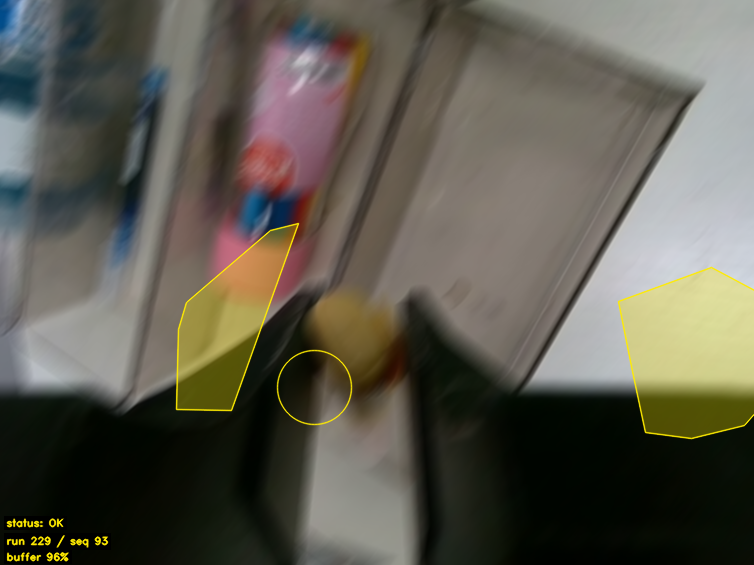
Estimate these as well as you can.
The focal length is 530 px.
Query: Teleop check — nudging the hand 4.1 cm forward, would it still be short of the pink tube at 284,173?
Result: Yep.
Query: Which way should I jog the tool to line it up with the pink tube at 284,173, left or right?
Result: Left.
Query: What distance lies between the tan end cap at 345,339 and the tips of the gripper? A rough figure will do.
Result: Approximately 3 cm.
